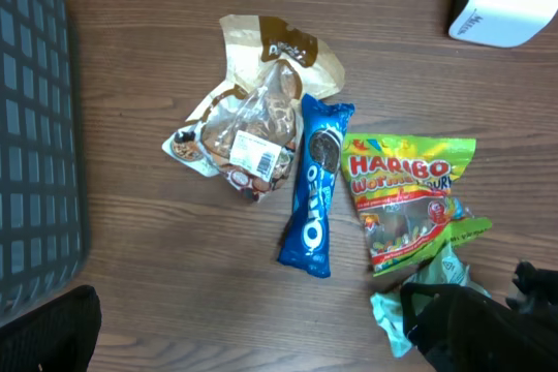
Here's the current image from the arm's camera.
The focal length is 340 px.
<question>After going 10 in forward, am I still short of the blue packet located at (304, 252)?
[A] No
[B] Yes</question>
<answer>A</answer>
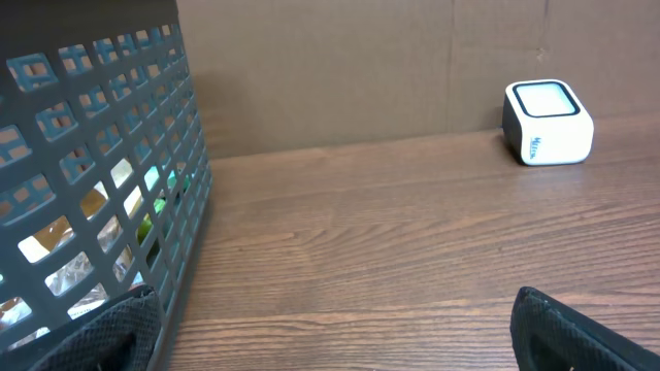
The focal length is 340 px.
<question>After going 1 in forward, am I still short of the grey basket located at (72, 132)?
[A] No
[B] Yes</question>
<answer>B</answer>
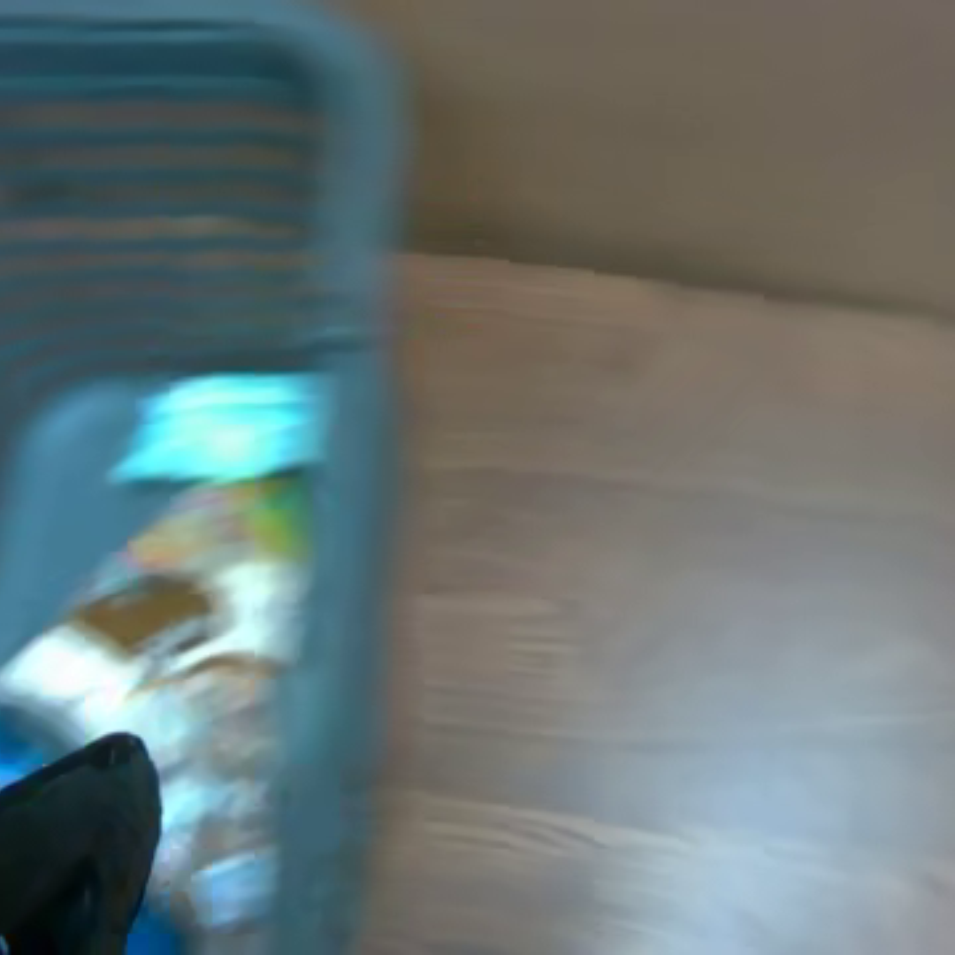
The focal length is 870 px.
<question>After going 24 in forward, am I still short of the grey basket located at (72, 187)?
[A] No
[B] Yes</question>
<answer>A</answer>
